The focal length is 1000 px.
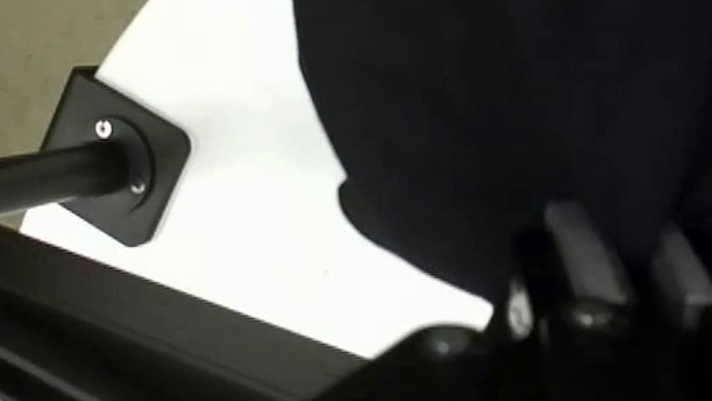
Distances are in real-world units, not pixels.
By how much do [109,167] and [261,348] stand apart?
0.871 feet

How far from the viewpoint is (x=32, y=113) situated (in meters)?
1.538

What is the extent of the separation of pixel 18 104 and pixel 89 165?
106.0 centimetres

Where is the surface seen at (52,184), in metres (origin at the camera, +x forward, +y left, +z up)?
(0.537, 0.158, 0.009)

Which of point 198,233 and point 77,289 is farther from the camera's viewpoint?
point 198,233

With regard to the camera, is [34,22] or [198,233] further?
[34,22]

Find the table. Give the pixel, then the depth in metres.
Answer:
[244, 173], 0.563 metres

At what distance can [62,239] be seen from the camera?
614mm

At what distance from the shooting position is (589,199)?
0.496ft

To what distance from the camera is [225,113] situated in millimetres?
562

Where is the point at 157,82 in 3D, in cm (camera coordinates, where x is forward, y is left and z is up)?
(57.5, 11.2, 6.8)

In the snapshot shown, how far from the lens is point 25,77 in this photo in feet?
5.031

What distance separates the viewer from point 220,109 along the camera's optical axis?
0.563m

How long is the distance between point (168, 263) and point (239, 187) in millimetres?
66

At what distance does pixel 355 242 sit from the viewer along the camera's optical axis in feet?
1.773

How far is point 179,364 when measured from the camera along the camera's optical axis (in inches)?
12.63

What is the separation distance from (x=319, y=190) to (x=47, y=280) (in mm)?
210

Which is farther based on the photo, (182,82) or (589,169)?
(182,82)
